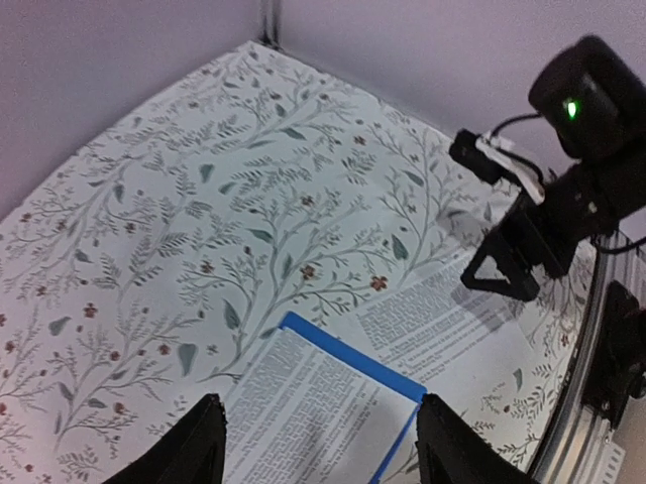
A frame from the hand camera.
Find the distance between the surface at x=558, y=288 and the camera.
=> Maybe 14.5in.
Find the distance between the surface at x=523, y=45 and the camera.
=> Maybe 14.1in.
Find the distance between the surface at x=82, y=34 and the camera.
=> Maybe 12.7in.
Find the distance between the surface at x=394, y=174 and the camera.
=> Maybe 17.1in.
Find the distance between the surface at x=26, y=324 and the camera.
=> Maybe 11.4in.
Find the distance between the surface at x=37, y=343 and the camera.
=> Maybe 11.1in.
